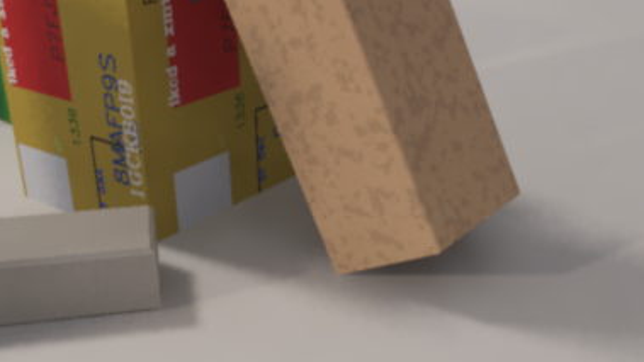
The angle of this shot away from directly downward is 68 deg.
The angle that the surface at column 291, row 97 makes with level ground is 90 deg.
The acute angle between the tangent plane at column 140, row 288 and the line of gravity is 0 deg.
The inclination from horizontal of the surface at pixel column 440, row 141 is 63 deg.
